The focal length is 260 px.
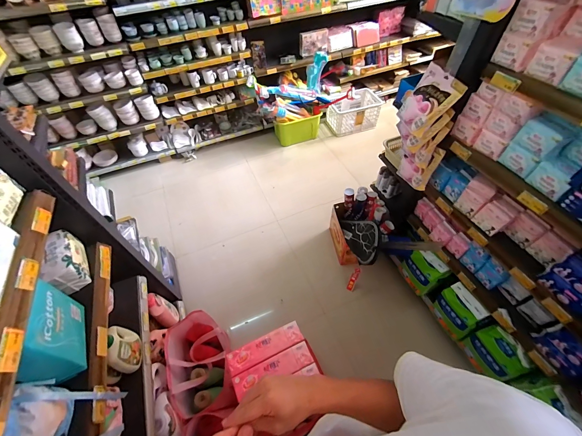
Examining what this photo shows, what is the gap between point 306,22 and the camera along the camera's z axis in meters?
2.13

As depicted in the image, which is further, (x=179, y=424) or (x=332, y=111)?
(x=332, y=111)

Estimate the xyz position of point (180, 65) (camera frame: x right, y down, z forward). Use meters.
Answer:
(-0.864, -1.192, 2.028)

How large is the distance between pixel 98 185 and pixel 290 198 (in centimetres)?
137.6

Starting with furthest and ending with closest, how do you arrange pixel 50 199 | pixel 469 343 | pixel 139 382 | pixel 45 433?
pixel 469 343
pixel 139 382
pixel 50 199
pixel 45 433

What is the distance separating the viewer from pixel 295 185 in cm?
229.3

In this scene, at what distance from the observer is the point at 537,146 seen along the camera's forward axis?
806mm

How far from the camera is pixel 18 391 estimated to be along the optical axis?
0.60 m

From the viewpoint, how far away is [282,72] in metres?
2.35

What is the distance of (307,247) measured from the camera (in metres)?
1.84

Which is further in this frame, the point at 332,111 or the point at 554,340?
the point at 332,111

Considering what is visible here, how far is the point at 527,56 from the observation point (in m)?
0.75

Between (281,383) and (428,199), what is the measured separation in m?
1.23

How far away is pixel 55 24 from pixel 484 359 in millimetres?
2991

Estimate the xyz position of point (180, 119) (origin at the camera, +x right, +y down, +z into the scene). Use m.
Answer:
(-0.980, -0.875, 2.313)

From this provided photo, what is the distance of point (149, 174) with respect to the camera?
7.748 ft

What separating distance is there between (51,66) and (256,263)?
1.91 meters

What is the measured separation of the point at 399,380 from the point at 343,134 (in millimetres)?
2467

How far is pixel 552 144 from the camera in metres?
0.77

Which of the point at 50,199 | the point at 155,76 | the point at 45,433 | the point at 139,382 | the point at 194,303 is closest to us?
the point at 45,433

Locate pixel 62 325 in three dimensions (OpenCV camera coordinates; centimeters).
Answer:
(-61.1, 28.8, 69.5)

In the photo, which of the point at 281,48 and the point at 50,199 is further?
the point at 281,48

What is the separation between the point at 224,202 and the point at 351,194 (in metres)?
1.10
